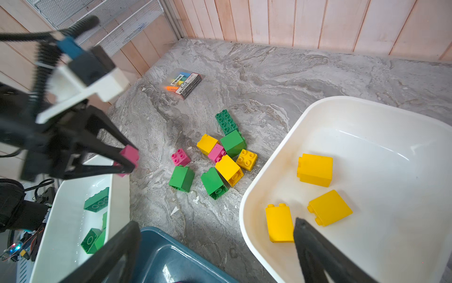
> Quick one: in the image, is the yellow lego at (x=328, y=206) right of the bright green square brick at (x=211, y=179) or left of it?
Right
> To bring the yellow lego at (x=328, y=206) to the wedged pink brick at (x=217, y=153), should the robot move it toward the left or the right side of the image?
Left
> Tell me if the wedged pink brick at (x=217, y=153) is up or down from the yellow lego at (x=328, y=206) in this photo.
Up
